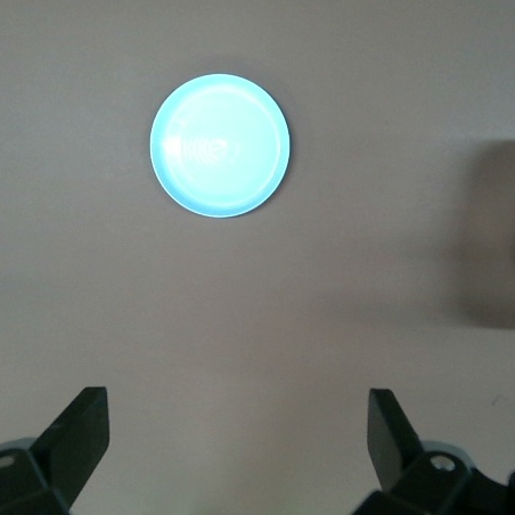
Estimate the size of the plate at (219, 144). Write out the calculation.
True size ~ 18.5 cm
Edge pixels: (219, 74), (219, 217)
Size in pixels = 217 - 74 = 143 px
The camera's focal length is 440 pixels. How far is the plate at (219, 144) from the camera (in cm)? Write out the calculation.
Distance from the camera = focal length * true size / size in pixels = 440 * 18.5 / 143 = 56.9 cm
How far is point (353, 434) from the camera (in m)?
0.644
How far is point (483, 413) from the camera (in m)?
0.630
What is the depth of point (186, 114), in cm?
58.6
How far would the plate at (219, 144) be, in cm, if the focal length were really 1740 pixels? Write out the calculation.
Distance from the camera = focal length * true size / size in pixels = 1740 * 18.5 / 143 = 225.1 cm
